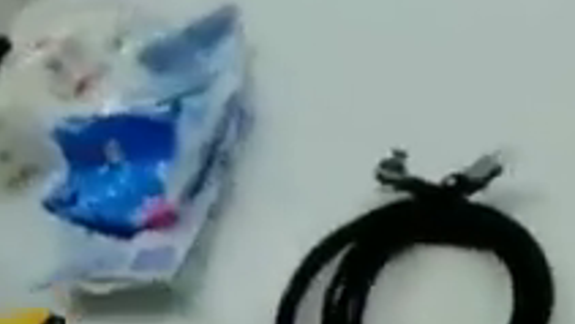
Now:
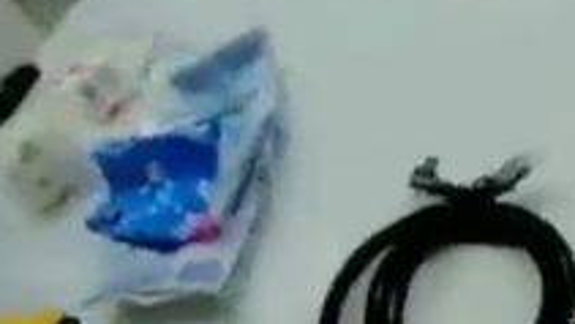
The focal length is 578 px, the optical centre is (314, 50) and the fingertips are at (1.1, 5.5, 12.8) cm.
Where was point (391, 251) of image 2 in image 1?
[352, 249]
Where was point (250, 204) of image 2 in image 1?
[210, 189]
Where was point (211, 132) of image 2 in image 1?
[171, 112]
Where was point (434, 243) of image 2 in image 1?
[398, 242]
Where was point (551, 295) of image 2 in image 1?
[523, 302]
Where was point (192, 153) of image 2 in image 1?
[151, 134]
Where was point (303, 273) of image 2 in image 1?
[262, 265]
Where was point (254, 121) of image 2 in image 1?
[218, 102]
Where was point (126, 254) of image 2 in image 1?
[83, 238]
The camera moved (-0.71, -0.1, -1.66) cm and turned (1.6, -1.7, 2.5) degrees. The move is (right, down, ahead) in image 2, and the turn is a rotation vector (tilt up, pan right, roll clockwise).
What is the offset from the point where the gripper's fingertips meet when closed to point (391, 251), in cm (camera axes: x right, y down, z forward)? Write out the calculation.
Match in image 1: (352, 249)
Lens distortion: too large to triangulate
Depth by eye ≈ 24.8 cm
Right of the camera ≈ 3.4 cm
Down from the camera ≈ 9.1 cm
From the fingertips = (right, down, depth) - fingertips = (3.4, 9.1, 24.8) - (1.1, 5.5, 12.8) = (2.3, 3.6, 12.0) cm
Is that point where the fingertips would close? no
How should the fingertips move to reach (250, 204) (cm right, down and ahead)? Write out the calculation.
Match in image 1: (210, 189)
Lens distortion: small
With the camera's turn undone = (210, 189) rotated by (-1.6, 1.7, -2.5) degrees = (233, 210)
Disparity in x = 233 - 250 = -17 px
Pixels from centre = 233 - 314 = -81 px
Depth = (focal length * move right - pixels from centre * move ahead) / disparity = (578 * (-0.71) - (-81) * (-1.66)) / (-17) = (-410.38 - 134.46) / (-17) = -544.84 / (-17) = 32.0 cm
Right of the camera ≈ -3.7 cm
Down from the camera ≈ 8.8 cm
From the fingertips = (right, down, depth) - fingertips = (-3.7, 8.8, 32.0) - (1.1, 5.5, 12.8) = (-4.8, 3.3, 19.2) cm
Is that point where the fingertips would close? no
